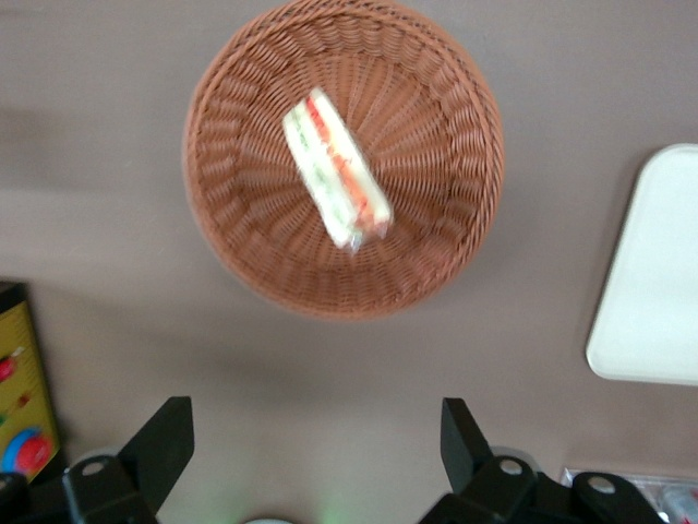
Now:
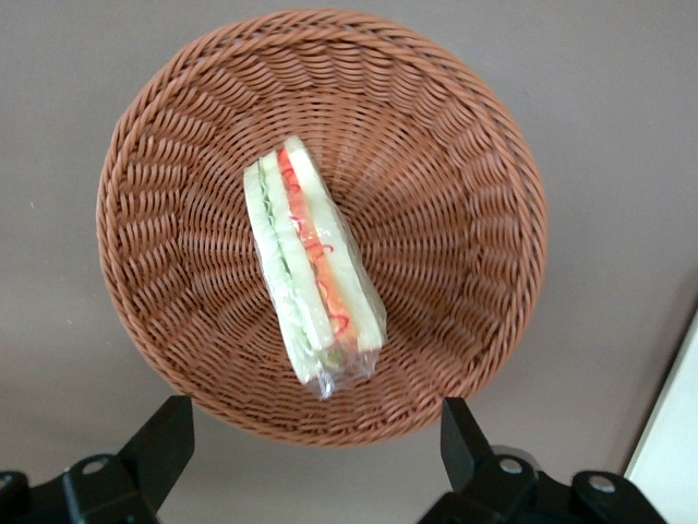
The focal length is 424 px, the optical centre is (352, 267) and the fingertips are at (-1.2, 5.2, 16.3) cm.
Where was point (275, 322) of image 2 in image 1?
[312, 233]
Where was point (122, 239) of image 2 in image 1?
[203, 175]
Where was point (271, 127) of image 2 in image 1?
[297, 84]
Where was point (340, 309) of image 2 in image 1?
[360, 197]
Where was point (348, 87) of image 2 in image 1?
[350, 49]
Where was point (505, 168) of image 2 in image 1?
[468, 94]
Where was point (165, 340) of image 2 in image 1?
[237, 249]
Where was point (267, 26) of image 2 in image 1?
[292, 10]
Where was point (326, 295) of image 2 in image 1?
[350, 188]
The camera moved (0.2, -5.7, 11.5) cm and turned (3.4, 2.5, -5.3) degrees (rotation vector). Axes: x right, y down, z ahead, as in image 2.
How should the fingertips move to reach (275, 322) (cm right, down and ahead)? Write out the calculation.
In image 1: (312, 233)
Lens distortion: small
With the camera's turn undone = (312, 233) rotated by (-3.4, -2.5, 5.3) degrees = (296, 254)
Disparity in y = 254 - 322 = -68 px
Pixels from centre = 254 - 267 = -13 px
Depth = (focal length × move down - pixels from centre × move ahead) / disparity = (424 × (-5.7) - (-13) × 11.5) / (-68) = (-2416.8 - (-149.5)) / (-68) = -2267.3 / (-68) = 33.3 cm
Right of the camera = (x - centre x) × depth / focal length = (275 - 352) × 33.3 / 424 = -6.0 cm
Down from the camera = (y - centre y) × depth / focal length = (322 - 267) × 33.3 / 424 = 4.3 cm
Offset = (right, down, depth) - fingertips = (-6.0, 4.3, 33.3) - (-1.2, 5.2, 16.3) = (-4.8, -0.9, 17.0) cm
Between the fingers? no
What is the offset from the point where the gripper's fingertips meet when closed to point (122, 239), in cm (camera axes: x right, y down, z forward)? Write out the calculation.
In image 1: (203, 175)
Lens distortion: small
With the camera's turn undone = (203, 175) rotated by (-3.4, -2.5, 5.3) degrees = (192, 186)
Disparity in x = 192 - 122 = 70 px
Pixels from centre = 192 - 352 = -160 px
Depth = (focal length × move right - pixels from centre × move ahead) / disparity = (424 × 0.2 - (-160) × 11.5) / 70 = (84.8 - (-1840)) / 70 = 1924.8 / 70 = 27.5 cm
Right of the camera = (x - centre x) × depth / focal length = (122 - 352) × 27.5 / 424 = -14.9 cm
Down from the camera = (y - centre y) × depth / focal length = (239 - 267) × 27.5 / 424 = -1.8 cm
Offset = (right, down, depth) - fingertips = (-14.9, -1.8, 27.5) - (-1.2, 5.2, 16.3) = (-13.7, -7.0, 11.2) cm
Between the fingers? no
